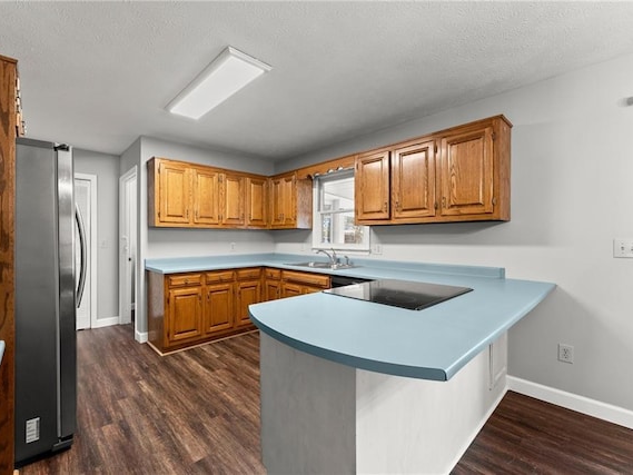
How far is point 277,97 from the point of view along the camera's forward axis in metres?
2.67

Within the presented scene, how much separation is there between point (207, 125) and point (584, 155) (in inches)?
130

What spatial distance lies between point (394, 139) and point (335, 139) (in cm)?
78

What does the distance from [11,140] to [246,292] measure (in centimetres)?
269

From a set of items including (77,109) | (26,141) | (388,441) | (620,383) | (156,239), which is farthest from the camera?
(156,239)

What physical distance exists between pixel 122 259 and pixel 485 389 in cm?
456

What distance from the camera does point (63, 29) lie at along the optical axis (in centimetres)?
173

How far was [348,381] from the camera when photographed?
104 centimetres

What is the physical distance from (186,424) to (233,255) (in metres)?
2.60

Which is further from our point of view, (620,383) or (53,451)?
(620,383)

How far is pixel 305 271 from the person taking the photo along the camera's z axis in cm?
339

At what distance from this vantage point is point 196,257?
401cm

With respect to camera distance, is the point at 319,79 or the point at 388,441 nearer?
the point at 388,441

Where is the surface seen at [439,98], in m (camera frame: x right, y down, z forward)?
(1.07, -1.21, 2.74)

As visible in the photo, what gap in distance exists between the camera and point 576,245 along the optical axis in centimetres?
229

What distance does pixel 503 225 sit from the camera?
262 centimetres

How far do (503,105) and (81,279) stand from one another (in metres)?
3.56

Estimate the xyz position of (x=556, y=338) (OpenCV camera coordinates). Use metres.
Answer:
(1.81, 0.77, 2.40)

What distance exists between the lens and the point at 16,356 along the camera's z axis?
5.13 feet

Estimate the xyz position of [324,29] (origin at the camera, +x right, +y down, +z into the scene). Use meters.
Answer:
(0.04, -1.21, 1.80)

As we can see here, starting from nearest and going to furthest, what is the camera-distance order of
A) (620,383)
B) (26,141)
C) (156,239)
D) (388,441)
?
(388,441), (26,141), (620,383), (156,239)

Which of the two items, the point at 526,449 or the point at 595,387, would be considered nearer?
the point at 526,449

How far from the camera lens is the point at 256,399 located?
2310 mm
